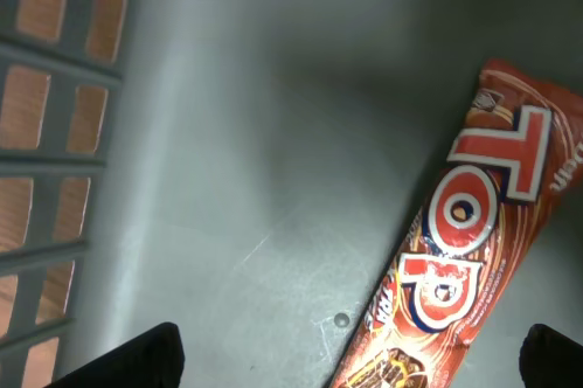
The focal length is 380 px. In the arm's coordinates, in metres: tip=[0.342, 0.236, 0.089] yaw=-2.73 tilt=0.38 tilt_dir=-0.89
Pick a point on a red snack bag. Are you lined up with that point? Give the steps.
Red snack bag: at (536, 134)
Going straight down, the gripper lands at: (363, 274)
Gap right in the picture ≈ 0.062 m
Gap up in the picture ≈ 0.058 m
Picture right, in the arm's axes = (cos(yaw), sin(yaw)) = (cos(-2.73), sin(-2.73)) = (-0.916, -0.400)
Picture up, in the arm's axes = (-sin(yaw), cos(yaw)) = (0.400, -0.916)
Move = gap right × picture right + gap up × picture up = 0.062 × (-0.916, -0.400) + 0.058 × (0.400, -0.916) = (-0.034, -0.078) m
New position = tip + move = (0.342, 0.236) + (-0.034, -0.078) = (0.308, 0.158) m
Length of the move = √((-0.034)² + (-0.078)²) = 0.085 m
Lined up (within 0.02 m)? 0.085 ≥ 0.02, so no
